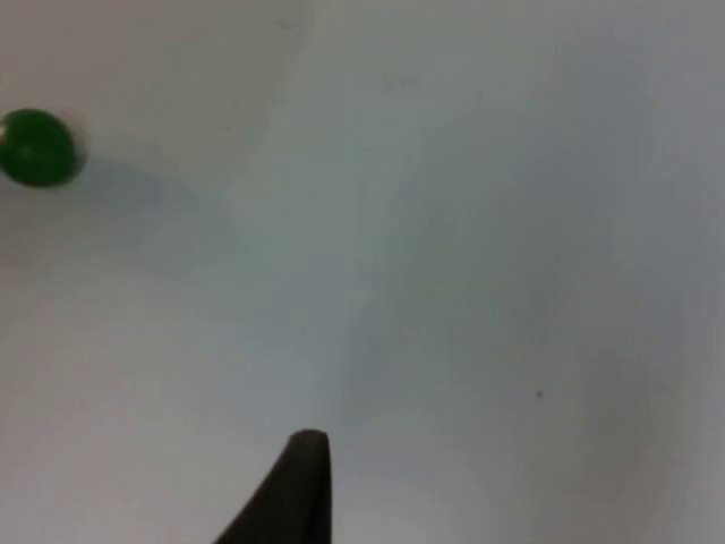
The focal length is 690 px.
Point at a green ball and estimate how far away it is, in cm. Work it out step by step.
Location: (36, 146)
Edge pixels: (41, 110), (41, 187)
Apparent span = 187 - 110 = 77 px
Physical span ≈ 4.2 cm
Distance = focal length × physical span / apparent span = 690 × 4.2 / 77 = 37.6 cm
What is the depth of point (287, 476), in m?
0.095
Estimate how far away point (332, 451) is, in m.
0.356
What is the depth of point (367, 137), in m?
0.404
